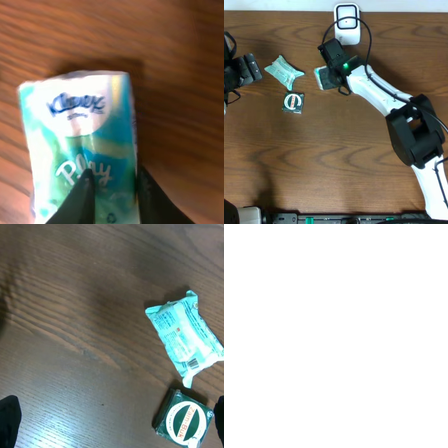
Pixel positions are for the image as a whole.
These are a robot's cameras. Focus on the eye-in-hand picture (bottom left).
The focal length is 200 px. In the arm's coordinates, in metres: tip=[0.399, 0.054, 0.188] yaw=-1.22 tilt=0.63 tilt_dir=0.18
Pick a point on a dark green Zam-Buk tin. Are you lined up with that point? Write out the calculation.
Dark green Zam-Buk tin: at (184, 423)
Spot straight below the gripper: (98, 382)
Error right in the image ≈ 0.114 m
Error up in the image ≈ -0.051 m
Image right, in the arm's axes = (cos(yaw), sin(yaw)) = (cos(-1.22), sin(-1.22)) = (0.344, -0.939)
Image up, in the arm's axes = (-sin(yaw), cos(yaw)) = (0.939, 0.344)
Move = error right × image right + error up × image up = 0.114 × (0.344, -0.939) + (-0.051) × (0.939, 0.344) = (-0.009, -0.125) m
Target = tip + move = (0.399, 0.054) + (-0.009, -0.125) = (0.390, -0.071) m
Distance to move = √((-0.009)² + (-0.125)²) = 0.125 m
Lined up (within 0.02 m)? 0.125 ≥ 0.02, so no
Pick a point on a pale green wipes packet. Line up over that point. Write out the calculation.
Pale green wipes packet: at (184, 337)
Spot straight below the gripper: (98, 382)
Error right in the image ≈ 0.115 m
Error up in the image ≈ 0.062 m
Image right, in the arm's axes = (cos(yaw), sin(yaw)) = (cos(-1.22), sin(-1.22)) = (0.344, -0.939)
Image up, in the arm's axes = (-sin(yaw), cos(yaw)) = (0.939, 0.344)
Move = error right × image right + error up × image up = 0.115 × (0.344, -0.939) + 0.062 × (0.939, 0.344) = (0.098, -0.087) m
Target = tip + move = (0.399, 0.054) + (0.098, -0.087) = (0.497, -0.033) m
Distance to move = √(0.098² + (-0.087)²) = 0.131 m
Lined up already (within 0.02 m)? 0.131 ≥ 0.02, so no
